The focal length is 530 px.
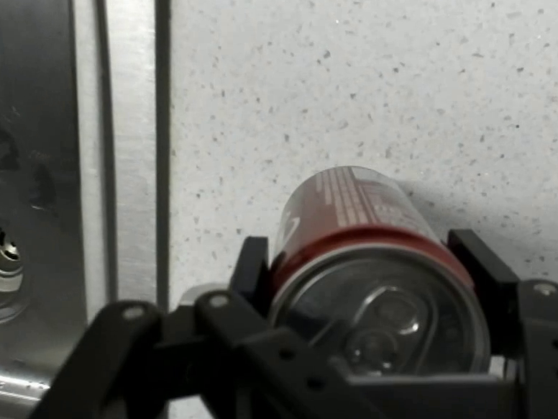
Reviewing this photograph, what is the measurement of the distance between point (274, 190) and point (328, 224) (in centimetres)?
11.7

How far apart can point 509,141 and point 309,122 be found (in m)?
0.087

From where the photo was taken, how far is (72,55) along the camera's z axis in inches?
9.63

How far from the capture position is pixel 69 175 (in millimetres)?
409

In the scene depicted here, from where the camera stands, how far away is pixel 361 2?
22.6cm

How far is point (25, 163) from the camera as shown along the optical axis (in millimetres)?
415

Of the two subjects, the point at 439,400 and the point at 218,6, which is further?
the point at 218,6

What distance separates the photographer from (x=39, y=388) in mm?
445

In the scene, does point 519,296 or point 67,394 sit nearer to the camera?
point 67,394

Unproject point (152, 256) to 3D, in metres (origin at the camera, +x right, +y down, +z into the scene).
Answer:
(-0.064, 0.024, 0.266)

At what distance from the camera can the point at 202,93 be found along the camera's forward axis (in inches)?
9.58

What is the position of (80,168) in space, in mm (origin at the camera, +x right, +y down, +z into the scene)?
(-101, -21, 264)

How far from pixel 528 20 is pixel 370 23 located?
0.208ft

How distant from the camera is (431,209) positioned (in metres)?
0.245

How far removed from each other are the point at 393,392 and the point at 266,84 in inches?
6.74

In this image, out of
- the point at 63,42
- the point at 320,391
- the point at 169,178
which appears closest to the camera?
the point at 320,391

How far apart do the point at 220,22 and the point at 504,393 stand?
0.193 meters

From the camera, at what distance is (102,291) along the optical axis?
0.915 feet

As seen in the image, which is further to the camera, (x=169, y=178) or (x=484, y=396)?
(x=169, y=178)

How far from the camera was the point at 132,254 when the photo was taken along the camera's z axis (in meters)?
0.268

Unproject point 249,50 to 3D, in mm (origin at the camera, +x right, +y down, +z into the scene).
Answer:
(-14, -71, 236)

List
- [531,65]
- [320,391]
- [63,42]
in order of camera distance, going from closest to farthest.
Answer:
[320,391], [531,65], [63,42]
